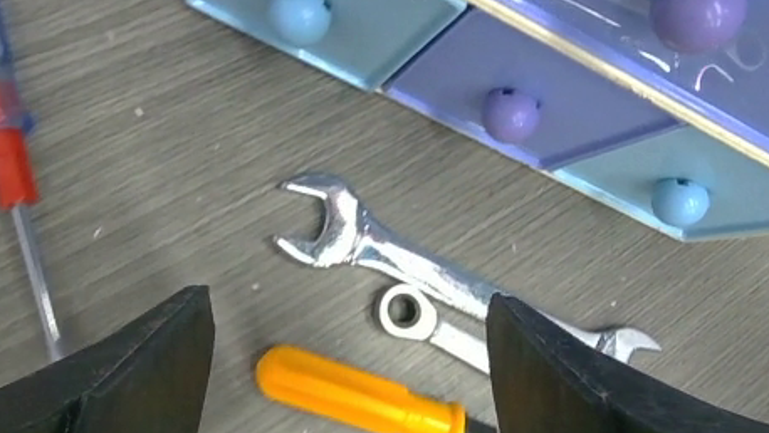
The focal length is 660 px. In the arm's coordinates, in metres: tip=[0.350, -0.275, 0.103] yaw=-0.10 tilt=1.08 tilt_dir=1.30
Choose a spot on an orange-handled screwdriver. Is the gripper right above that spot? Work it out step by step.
Orange-handled screwdriver: pixel (299, 378)
Going straight down, the gripper lands at: (276, 318)
Offset right in the image: about 0.006 m
Offset up in the image: about -0.020 m
Image right, in the arm's axes = (cos(yaw), sin(yaw)) = (cos(-0.10), sin(-0.10)) = (0.995, -0.100)
Image up, in the arm's axes = (-sin(yaw), cos(yaw)) = (0.100, 0.995)
Move = offset right * image right + offset up * image up = 0.006 * (0.995, -0.100) + (-0.020) * (0.100, 0.995) = (0.004, -0.021) m
Goal = tip + move = (0.350, -0.275) + (0.004, -0.021) = (0.354, -0.296) m
Distance to move = sqrt(0.004^2 + (-0.021)^2) = 0.021 m
Lined up (within 0.02 m)? 0.021 >= 0.02, so no
